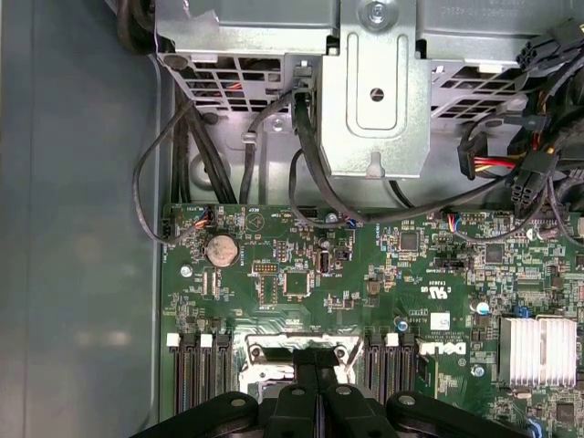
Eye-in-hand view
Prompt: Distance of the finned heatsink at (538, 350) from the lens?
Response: About 23.1 cm.

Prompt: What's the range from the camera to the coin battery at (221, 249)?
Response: About 23.1 cm.

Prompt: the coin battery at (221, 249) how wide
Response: About 2.0 cm.

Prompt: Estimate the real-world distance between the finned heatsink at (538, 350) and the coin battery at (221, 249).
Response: About 21.5 cm.

